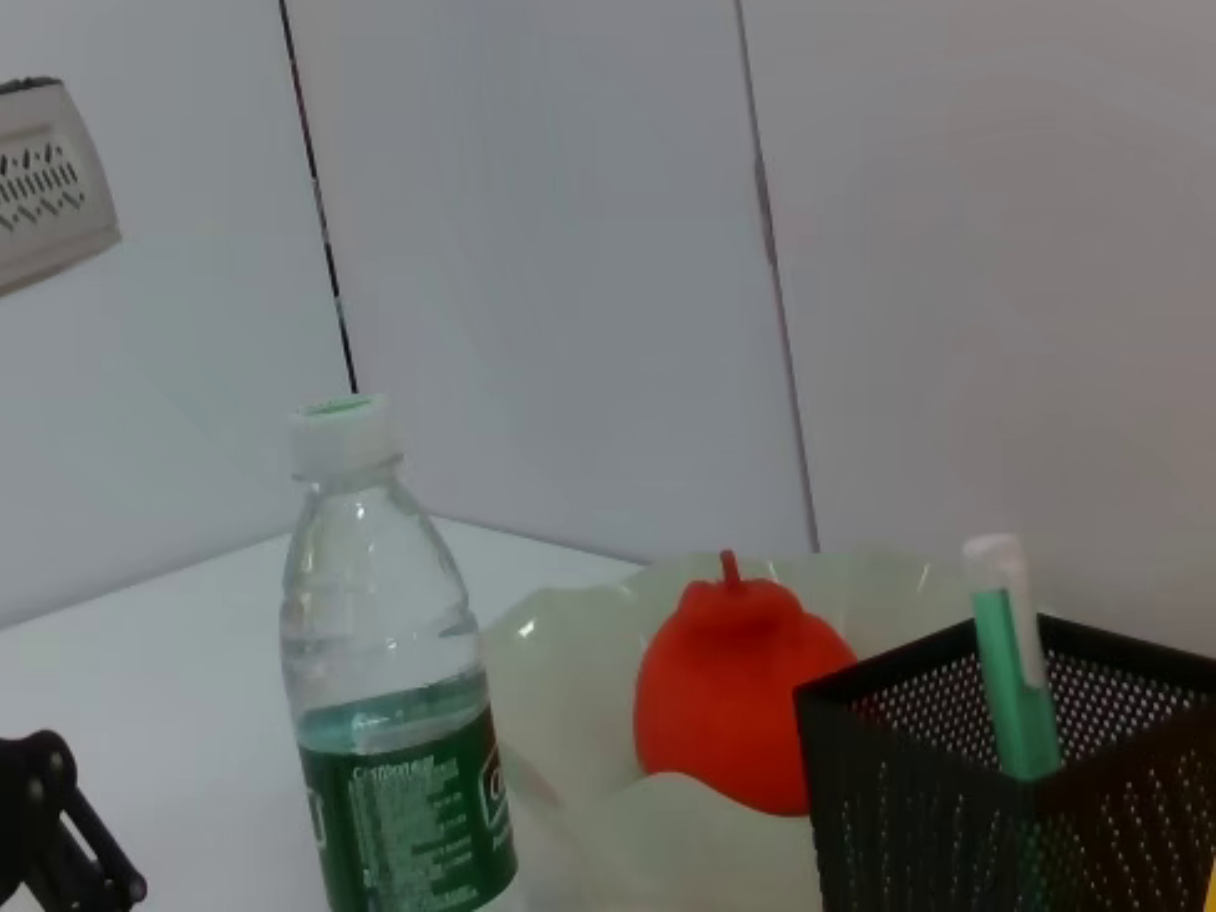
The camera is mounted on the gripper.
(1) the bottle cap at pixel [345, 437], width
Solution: Best guess: 2.9 centimetres.
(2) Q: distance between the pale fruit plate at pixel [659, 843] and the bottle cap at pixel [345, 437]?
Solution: About 15.3 centimetres.
